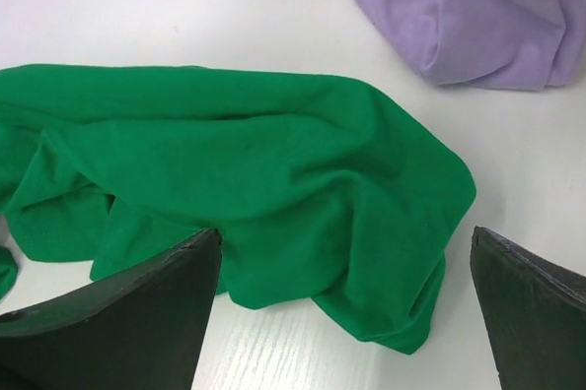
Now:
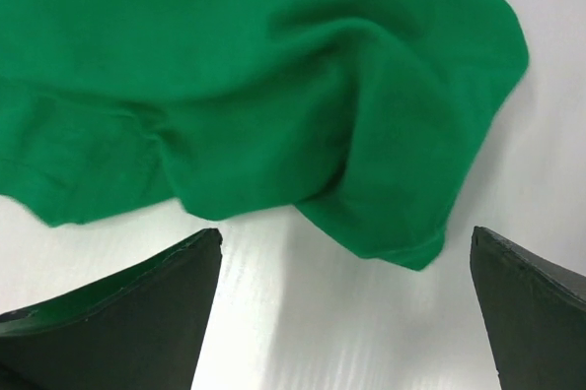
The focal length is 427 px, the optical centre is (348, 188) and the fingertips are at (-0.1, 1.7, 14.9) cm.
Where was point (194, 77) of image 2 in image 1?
[243, 204]
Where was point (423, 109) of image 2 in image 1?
[395, 230]
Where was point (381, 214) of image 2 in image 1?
[371, 306]
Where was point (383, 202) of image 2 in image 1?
[373, 298]
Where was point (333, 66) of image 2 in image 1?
[335, 199]
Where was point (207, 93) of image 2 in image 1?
[251, 215]
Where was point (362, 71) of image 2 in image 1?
[354, 202]
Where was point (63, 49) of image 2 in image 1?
[164, 190]
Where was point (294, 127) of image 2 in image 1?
[310, 240]
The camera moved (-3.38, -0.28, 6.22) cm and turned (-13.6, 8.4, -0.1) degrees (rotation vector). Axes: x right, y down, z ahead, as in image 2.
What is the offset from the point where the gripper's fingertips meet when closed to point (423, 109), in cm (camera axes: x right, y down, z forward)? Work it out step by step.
Same point in image 1: (395, 230)
Lens distortion: small
Corrected for the turn = (395, 230) rotated by (13.6, -8.4, 0.1) degrees = (332, 128)
Shift in x = 332 - 423 = -91 px
Pixels from centre = 332 - 348 = -16 px
Depth = (focal length * move right - pixels from centre * move ahead) / shift = (427 * (-3.38) - (-16) * 6.22) / (-91) = (-1443.26 - (-99.52)) / (-91) = -1343.74 / (-91) = 14.8 cm
Right of the camera = (x - centre x) * depth / focal length = (423 - 348) * 14.8 / 427 = 2.6 cm
Down from the camera = (y - centre y) * depth / focal length = (109 - 188) * 14.8 / 427 = -2.7 cm
From the fingertips = (right, down, depth) - fingertips = (2.6, -2.7, 14.8) - (-0.1, 1.7, 14.9) = (2.7, -4.4, -0.1) cm
Would the fingertips close on that exact spot? no
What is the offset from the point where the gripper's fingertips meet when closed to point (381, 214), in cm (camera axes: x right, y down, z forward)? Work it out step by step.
Same point in image 1: (371, 306)
Lens distortion: small
Corrected for the turn = (371, 306) rotated by (13.6, -8.4, 0.1) degrees = (308, 202)
Shift in x = 308 - 381 = -73 px
Pixels from centre = 308 - 348 = -40 px
Depth = (focal length * move right - pixels from centre * move ahead) / shift = (427 * (-3.38) - (-40) * 6.22) / (-73) = (-1443.26 - (-248.8)) / (-73) = -1194.46 / (-73) = 16.4 cm
Right of the camera = (x - centre x) * depth / focal length = (381 - 348) * 16.4 / 427 = 1.3 cm
Down from the camera = (y - centre y) * depth / focal length = (214 - 188) * 16.4 / 427 = 1.0 cm
From the fingertips = (right, down, depth) - fingertips = (1.3, 1.0, 16.4) - (-0.1, 1.7, 14.9) = (1.4, -0.7, 1.5) cm
Would the fingertips close on that exact spot? maybe
